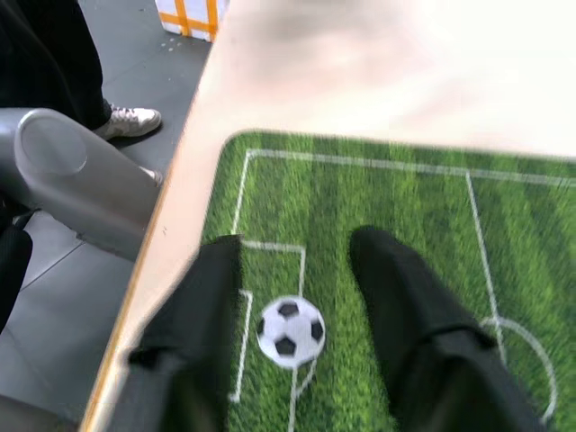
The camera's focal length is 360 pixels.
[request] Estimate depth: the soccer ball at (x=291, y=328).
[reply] The camera is 12.6 cm from the soccer ball at (x=291, y=328).
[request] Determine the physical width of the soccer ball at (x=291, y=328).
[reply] 2.4 cm wide.
